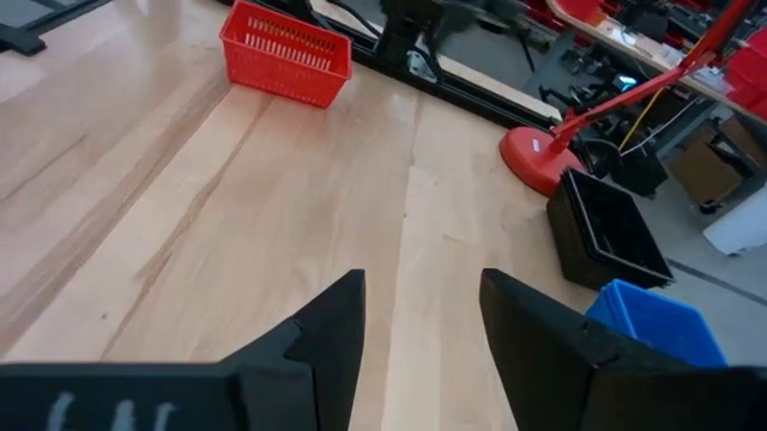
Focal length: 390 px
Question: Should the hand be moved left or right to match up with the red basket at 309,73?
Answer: left

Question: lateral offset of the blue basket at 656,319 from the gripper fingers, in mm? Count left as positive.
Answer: -270

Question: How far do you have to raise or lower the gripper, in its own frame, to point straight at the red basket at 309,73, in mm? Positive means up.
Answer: 55

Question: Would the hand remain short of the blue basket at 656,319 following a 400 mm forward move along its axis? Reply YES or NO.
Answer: NO

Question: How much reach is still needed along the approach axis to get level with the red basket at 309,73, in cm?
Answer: 38.8

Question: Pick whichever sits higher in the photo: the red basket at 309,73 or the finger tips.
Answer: the red basket at 309,73

